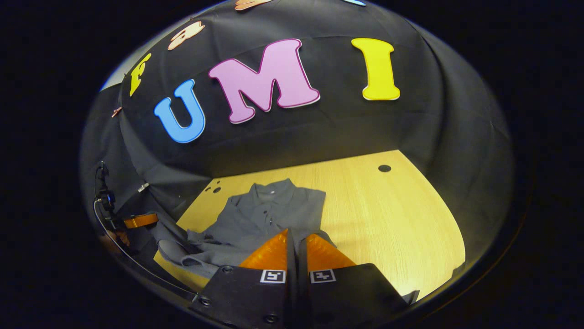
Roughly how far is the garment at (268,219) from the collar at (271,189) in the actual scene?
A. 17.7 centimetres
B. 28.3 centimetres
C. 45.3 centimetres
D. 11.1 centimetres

A

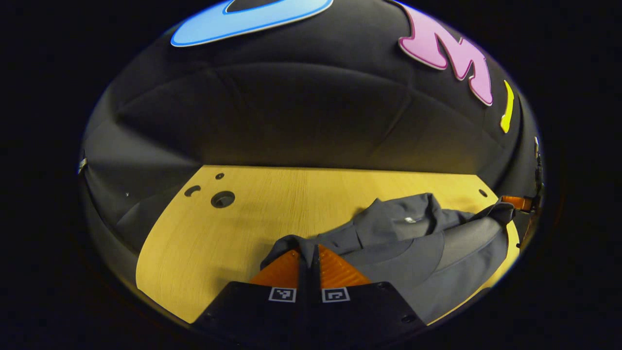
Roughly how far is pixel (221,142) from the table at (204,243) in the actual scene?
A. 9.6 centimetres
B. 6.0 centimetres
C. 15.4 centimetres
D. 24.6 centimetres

D

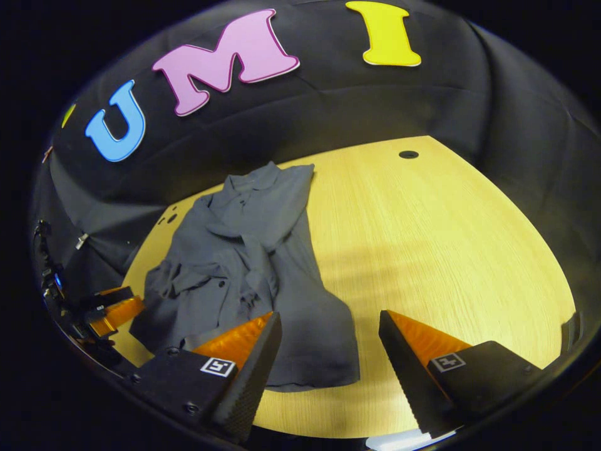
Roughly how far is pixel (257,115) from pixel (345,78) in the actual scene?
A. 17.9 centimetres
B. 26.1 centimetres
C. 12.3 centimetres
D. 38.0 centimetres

B

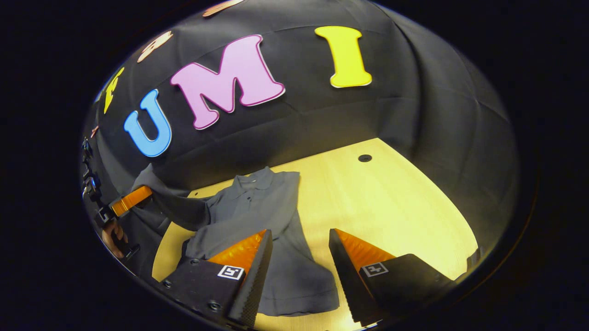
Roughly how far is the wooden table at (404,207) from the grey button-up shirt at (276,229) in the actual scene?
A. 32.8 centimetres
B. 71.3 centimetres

A

